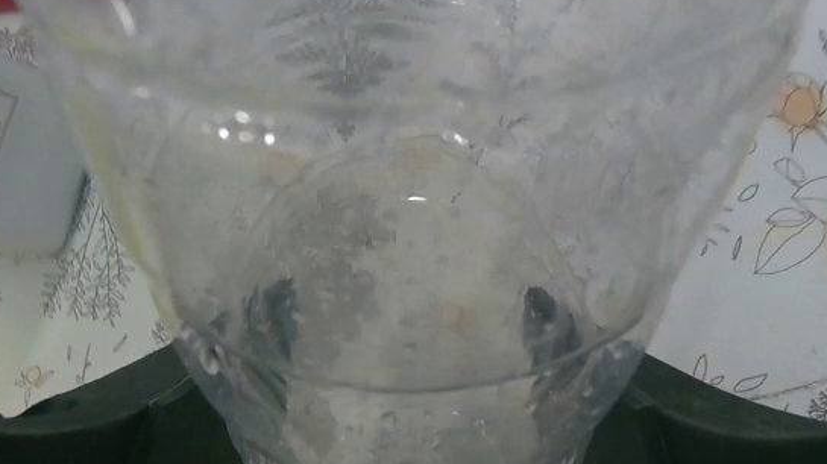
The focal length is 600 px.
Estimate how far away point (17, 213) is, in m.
0.238
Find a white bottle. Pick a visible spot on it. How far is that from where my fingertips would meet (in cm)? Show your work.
Where the fingertips would meet: pixel (409, 299), depth ≈ 14.9 cm
White bottle: pixel (12, 175), depth ≈ 23.3 cm
Forward = object depth - fingertip depth = 23.3 - 14.9 = 8.4 cm
Right of the fingertips ≈ -15.8 cm
Down from the fingertips ≈ -3.8 cm
Total distance = sqrt(forward^2 + right^2 + down^2) = sqrt(8.4^2 + (-15.8)^2 + (-3.8)^2) = 18.3 cm
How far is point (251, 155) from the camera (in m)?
0.266
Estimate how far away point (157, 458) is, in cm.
7.5
